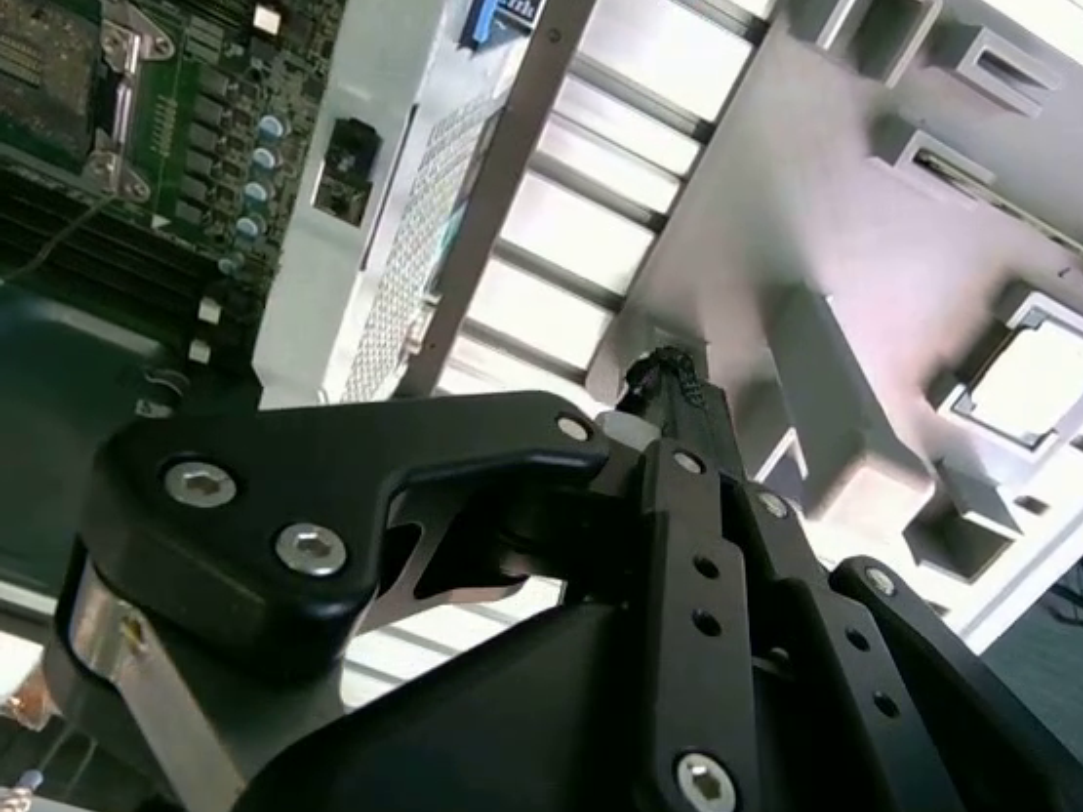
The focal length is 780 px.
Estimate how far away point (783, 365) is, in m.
0.314
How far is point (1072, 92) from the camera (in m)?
0.287
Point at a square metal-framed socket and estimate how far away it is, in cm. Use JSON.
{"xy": [1017, 395], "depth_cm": 33.6}
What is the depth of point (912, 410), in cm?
35.9
